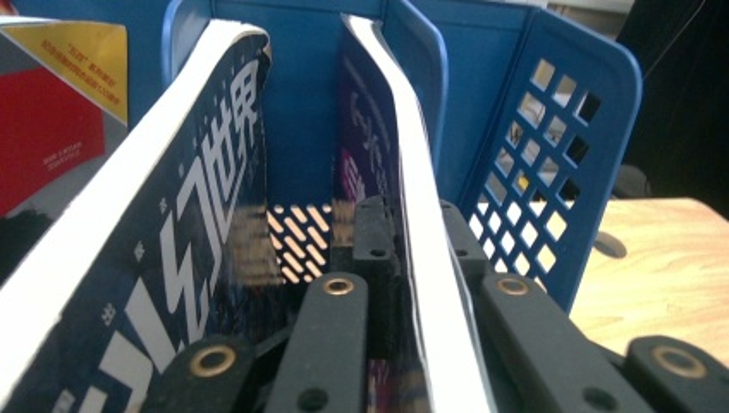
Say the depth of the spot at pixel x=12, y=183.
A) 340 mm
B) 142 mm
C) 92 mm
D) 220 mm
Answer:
B
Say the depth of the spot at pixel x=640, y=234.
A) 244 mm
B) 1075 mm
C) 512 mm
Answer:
C
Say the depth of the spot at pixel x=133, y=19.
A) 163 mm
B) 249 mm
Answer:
A
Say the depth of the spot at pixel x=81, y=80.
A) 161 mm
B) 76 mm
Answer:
A
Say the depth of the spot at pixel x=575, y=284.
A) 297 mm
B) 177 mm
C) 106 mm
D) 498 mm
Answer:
B
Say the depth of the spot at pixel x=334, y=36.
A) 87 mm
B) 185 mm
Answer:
B
